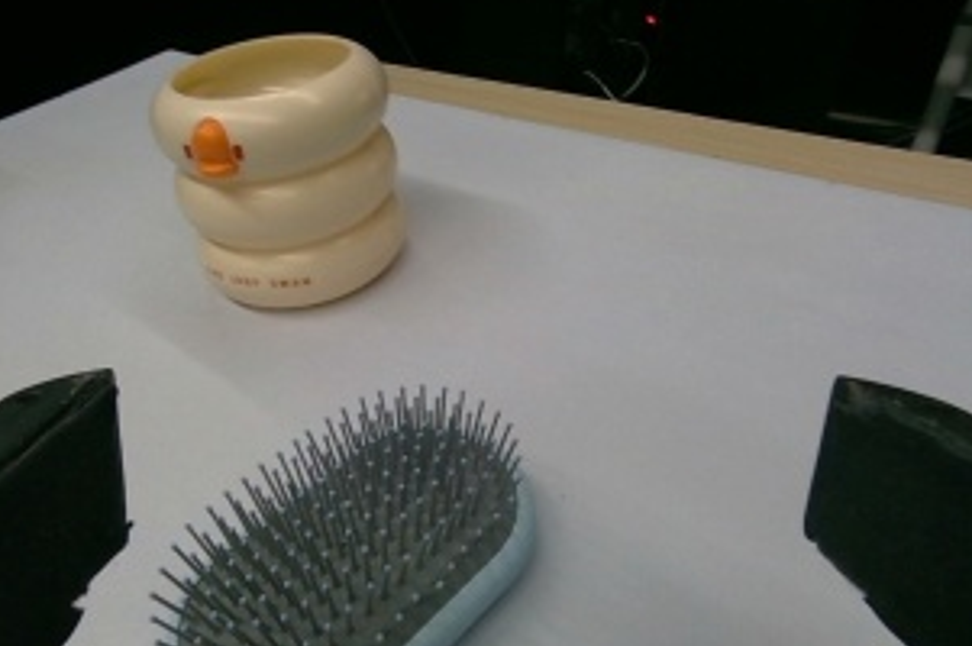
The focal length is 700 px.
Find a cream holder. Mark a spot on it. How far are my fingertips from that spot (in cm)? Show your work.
Where the fingertips would meet: at (449, 379), depth ≈ 11.2 cm
Cream holder: at (272, 104), depth ≈ 26.9 cm
Ahead = object depth - fingertip depth = 26.9 - 11.2 = 15.7 cm
Right of the fingertips ≈ -5.5 cm
Down from the fingertips ≈ -9.6 cm
Total distance = sqrt(ahead^2 + right^2 + down^2) = sqrt(15.7^2 + (-5.5)^2 + (-9.6)^2) = 19.2 cm
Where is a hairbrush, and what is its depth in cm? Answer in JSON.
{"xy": [363, 553], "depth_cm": 19.0}
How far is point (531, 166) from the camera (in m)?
0.406
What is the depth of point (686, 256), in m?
0.317
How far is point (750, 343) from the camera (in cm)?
26.7
